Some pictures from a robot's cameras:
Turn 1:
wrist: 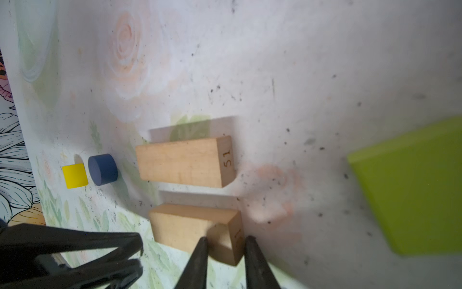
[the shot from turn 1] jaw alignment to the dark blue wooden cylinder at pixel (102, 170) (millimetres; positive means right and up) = -121, 1
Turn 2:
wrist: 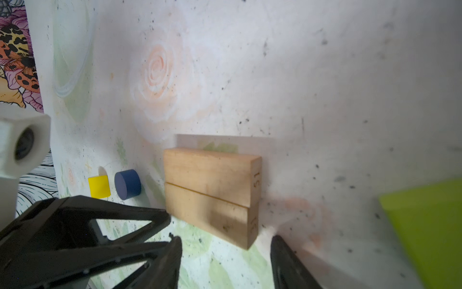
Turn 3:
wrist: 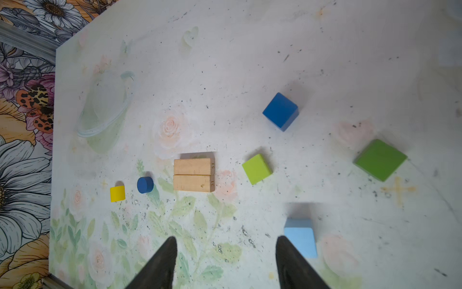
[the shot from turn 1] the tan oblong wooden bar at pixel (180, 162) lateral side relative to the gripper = left
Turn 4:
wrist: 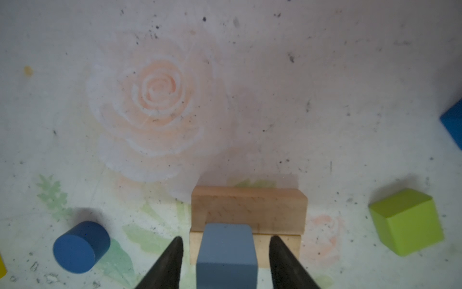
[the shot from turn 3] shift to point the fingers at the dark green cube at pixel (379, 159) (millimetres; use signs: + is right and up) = 155, 10
